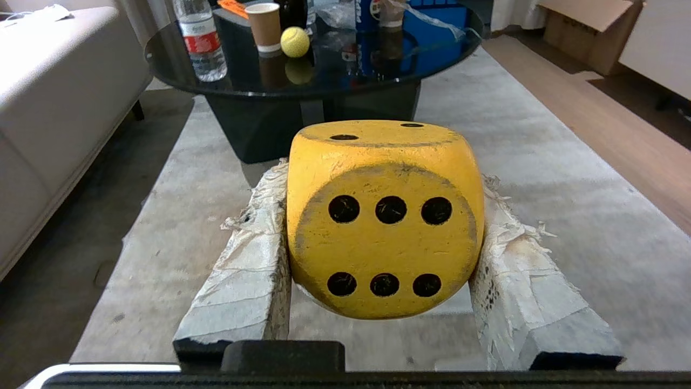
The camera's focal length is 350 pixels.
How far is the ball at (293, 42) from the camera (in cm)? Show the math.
Physical size ≈ 6.7 cm
Endpoints: (280, 42), (310, 42)
Apparent size = 310 − 280 = 30 px
Distance from the camera = focal length × physical size ÷ apparent size = 350 × 6.7 ÷ 30 = 78.2 cm
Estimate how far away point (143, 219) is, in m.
1.07
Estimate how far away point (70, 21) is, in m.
1.15
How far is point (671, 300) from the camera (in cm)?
77.9
